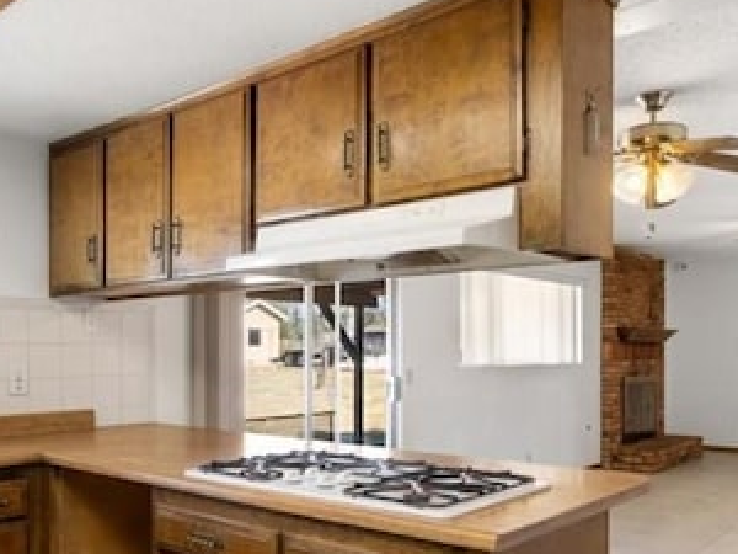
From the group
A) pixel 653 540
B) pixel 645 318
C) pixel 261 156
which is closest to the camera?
pixel 261 156

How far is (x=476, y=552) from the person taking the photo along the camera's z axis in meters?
1.44

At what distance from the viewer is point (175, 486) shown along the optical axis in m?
2.03

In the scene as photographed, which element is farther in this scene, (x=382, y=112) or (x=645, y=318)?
(x=645, y=318)

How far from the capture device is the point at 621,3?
7.29 ft

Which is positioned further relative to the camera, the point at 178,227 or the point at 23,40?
the point at 178,227

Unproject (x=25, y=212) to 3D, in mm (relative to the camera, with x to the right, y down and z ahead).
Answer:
(-1581, -285, 3365)

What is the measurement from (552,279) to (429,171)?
4.99 metres

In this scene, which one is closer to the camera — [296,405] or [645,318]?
[296,405]

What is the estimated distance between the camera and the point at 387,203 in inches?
87.3

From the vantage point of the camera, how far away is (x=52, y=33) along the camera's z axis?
2333 mm

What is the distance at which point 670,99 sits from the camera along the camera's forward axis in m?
3.58

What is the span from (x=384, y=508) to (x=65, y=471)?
4.95ft

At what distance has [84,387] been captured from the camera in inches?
134

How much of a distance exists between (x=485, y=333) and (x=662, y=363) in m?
4.68

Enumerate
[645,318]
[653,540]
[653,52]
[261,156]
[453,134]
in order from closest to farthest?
[453,134], [261,156], [653,52], [653,540], [645,318]

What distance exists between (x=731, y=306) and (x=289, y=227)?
27.1ft

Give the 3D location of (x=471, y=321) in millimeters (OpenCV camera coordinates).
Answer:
(778, 364, 5767)

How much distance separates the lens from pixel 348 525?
64.7 inches

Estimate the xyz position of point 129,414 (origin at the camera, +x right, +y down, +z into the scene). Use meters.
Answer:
(-1.20, 0.69, 3.56)

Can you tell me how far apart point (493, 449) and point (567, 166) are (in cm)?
451

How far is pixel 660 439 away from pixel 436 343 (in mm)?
4311

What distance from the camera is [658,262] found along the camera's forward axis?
938 centimetres
